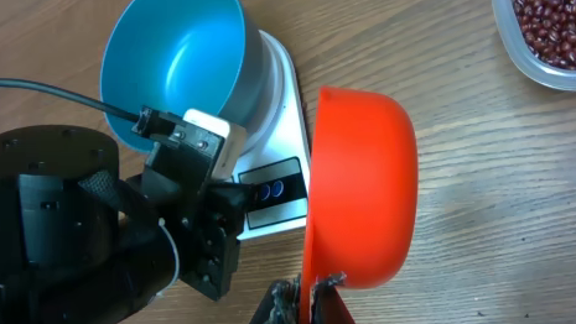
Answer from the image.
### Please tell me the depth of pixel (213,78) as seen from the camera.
Roughly 40.7 centimeters.

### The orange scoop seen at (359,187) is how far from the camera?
Approximately 10.0 centimeters.

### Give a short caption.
Blue bowl on a kitchen scale

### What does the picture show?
A blue bowl rests on a white scale on a wooden surface, with a bright orange-red scoop-like object in front and a container of dark red beans in the corner.

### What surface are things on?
They are on a brown surface with a wood grain.

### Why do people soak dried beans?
Soaking softens dried beans so that they cook faster and more evenly.

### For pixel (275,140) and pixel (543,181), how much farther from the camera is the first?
by 9.2 centimeters

